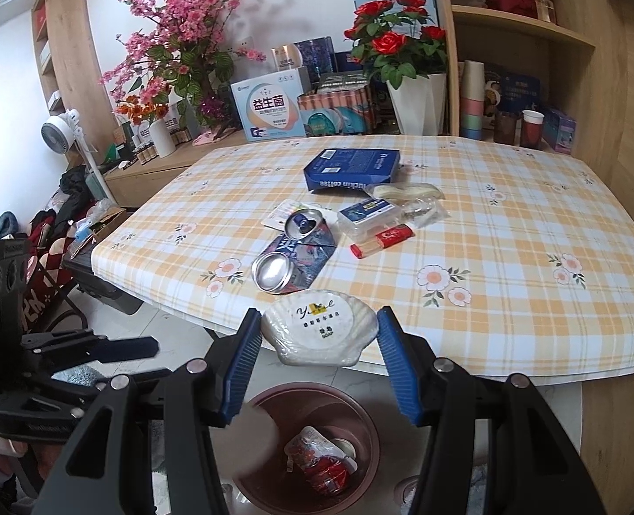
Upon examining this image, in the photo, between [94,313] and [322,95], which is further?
[94,313]

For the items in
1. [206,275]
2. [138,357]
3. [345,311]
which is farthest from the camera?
[206,275]

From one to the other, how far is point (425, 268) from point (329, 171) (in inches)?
9.36

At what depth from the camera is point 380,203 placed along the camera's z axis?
36.7cm

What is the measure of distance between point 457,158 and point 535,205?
0.687ft

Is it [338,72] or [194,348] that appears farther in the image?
[194,348]

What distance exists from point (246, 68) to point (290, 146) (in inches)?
26.24

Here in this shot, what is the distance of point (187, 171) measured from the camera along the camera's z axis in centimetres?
74.8

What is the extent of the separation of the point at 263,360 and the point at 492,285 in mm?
703

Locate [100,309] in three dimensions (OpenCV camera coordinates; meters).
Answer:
(-1.162, 0.291, 1.090)

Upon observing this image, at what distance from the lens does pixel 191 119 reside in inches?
46.14

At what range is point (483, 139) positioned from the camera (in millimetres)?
615

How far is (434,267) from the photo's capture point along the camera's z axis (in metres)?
0.299

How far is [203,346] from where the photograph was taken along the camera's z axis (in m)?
0.854

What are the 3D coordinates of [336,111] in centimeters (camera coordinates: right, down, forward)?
(5.4, -40.2, 66.9)

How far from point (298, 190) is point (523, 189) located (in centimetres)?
42.9

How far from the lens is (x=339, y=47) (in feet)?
2.632

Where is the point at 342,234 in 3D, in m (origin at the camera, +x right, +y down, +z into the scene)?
(0.035, -0.032, 0.375)

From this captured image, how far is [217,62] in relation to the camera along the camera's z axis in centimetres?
88.1

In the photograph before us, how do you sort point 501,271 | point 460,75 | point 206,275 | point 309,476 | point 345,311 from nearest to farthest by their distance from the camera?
point 345,311 → point 501,271 → point 206,275 → point 309,476 → point 460,75

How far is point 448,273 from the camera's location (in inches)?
11.32

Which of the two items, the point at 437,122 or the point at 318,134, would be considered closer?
the point at 437,122

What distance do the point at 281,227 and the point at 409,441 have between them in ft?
1.959
